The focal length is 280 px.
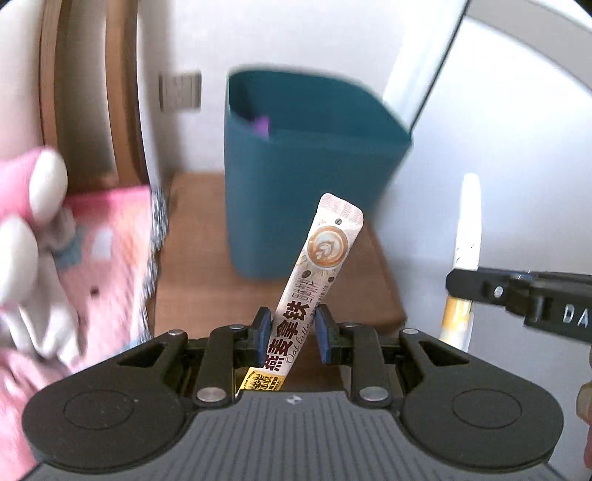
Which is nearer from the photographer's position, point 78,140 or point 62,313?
point 62,313

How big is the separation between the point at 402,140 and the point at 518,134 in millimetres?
208

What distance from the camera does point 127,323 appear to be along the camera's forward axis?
1.221 feet

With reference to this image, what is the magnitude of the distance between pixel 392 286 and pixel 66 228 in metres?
0.662

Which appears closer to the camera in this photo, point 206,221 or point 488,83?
point 488,83

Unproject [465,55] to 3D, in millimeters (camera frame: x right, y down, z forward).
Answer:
(326, -365, 355)

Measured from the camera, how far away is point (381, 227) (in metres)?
0.722

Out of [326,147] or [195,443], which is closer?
[195,443]

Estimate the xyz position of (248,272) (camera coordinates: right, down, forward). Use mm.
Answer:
(-77, 42, 455)

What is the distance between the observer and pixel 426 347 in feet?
0.276

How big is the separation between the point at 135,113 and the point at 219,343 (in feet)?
1.564

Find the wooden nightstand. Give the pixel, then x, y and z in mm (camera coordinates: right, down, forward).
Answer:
[200,281], at (-162, 60, 456)

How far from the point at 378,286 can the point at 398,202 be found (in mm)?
240

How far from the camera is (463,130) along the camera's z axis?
1.357ft

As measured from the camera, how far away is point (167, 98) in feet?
1.527

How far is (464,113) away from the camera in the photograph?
0.401 metres

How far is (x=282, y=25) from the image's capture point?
0.398 m

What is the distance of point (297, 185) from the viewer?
298 mm
